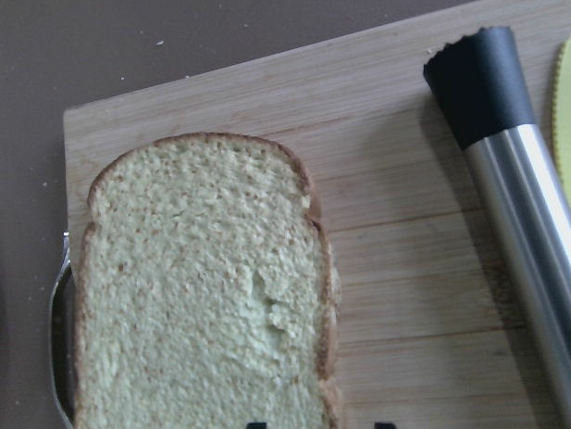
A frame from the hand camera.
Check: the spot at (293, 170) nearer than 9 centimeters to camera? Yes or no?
No.
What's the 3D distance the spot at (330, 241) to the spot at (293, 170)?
3.4 centimeters.
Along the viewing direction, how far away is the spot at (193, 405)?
16.8 centimeters.
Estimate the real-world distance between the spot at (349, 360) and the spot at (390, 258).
4.4 centimeters.
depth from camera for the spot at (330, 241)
18.1 centimeters.
